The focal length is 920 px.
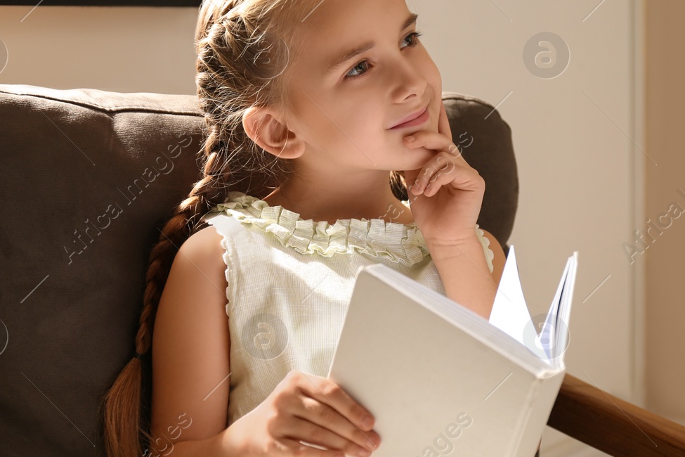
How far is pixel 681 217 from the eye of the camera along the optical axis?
1975 mm

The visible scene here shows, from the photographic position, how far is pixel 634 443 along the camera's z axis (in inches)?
38.1

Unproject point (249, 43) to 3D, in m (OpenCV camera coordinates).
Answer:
(-0.10, -0.20, 0.98)

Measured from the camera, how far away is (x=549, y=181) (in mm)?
1836

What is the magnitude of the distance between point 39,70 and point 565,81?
1076mm

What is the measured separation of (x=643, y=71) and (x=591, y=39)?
19cm

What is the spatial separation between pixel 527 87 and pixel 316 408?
3.76ft

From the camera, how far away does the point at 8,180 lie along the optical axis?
2.82 ft

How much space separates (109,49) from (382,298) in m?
0.70

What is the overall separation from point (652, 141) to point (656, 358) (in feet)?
1.64

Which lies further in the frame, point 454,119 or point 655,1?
point 655,1

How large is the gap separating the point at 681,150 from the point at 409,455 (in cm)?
144

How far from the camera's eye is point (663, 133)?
6.49 ft

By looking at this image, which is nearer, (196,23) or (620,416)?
(620,416)

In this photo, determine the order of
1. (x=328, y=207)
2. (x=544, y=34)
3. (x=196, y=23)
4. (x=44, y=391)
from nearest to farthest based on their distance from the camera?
1. (x=44, y=391)
2. (x=328, y=207)
3. (x=196, y=23)
4. (x=544, y=34)

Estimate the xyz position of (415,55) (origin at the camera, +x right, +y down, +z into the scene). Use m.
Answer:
(0.08, -0.19, 1.00)

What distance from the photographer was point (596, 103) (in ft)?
6.28

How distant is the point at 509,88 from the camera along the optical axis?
5.63 feet

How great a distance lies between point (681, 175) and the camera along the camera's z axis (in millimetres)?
1966

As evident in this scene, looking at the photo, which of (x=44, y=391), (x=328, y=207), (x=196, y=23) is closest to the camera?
(x=44, y=391)

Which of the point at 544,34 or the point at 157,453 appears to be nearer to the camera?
the point at 157,453

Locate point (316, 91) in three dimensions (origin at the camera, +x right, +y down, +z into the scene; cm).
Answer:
(-3, -14, 96)

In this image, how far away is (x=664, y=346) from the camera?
6.75 feet
